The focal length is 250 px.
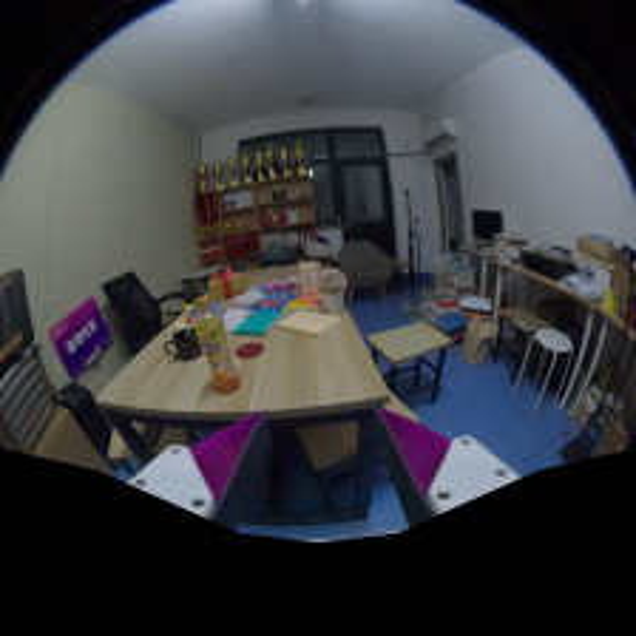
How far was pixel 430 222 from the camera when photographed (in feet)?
12.260

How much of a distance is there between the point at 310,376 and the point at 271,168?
3485 millimetres

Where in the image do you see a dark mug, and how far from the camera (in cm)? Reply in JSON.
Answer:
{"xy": [183, 344], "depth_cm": 67.4}

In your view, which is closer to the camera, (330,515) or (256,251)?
(330,515)

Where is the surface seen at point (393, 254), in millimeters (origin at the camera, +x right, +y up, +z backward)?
(1264, 1055, -3966)

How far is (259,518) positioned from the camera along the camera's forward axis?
756 millimetres

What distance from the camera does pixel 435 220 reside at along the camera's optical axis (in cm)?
371.9

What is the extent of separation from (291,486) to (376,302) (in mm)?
2695

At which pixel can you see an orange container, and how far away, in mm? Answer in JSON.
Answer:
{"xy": [222, 362], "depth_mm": 510}

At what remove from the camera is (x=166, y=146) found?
2.167 m

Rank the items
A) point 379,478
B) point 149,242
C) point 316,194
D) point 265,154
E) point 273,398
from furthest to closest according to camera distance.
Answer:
point 316,194
point 265,154
point 149,242
point 379,478
point 273,398

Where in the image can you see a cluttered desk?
(560, 285)

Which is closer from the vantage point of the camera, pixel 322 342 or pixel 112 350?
pixel 322 342

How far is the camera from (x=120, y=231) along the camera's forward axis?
5.547ft

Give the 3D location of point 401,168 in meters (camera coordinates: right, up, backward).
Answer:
(1.378, 2.437, -3.399)

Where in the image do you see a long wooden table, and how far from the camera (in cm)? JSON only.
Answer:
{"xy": [299, 376], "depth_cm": 58.4}

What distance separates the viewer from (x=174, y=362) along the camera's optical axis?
693 mm

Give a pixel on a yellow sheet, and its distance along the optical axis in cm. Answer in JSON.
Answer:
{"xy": [308, 322], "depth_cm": 86.2}

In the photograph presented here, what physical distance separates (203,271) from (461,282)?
10.359ft

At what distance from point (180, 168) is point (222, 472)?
390.6 centimetres

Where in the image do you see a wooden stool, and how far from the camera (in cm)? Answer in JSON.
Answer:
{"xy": [418, 347], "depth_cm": 121.6}

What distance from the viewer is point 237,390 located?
54.5cm

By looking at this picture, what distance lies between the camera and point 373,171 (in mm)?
3458
